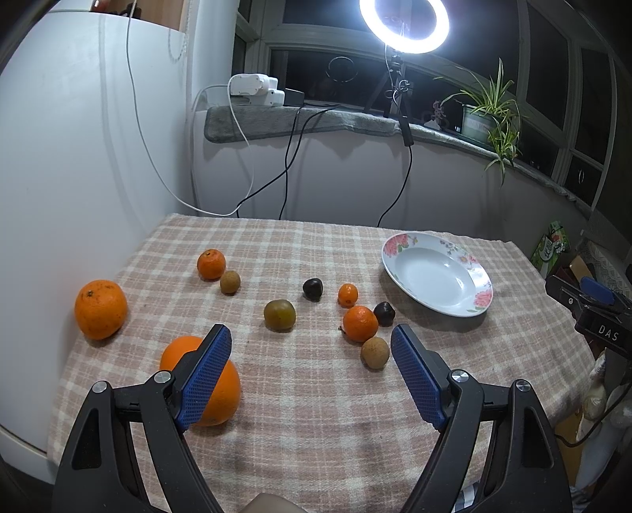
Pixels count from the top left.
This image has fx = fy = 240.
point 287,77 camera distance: 1057 mm
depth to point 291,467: 137 mm
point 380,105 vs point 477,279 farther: point 380,105
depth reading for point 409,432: 162 mm
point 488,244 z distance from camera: 454 mm
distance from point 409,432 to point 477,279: 252 mm
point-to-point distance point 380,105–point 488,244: 427 mm
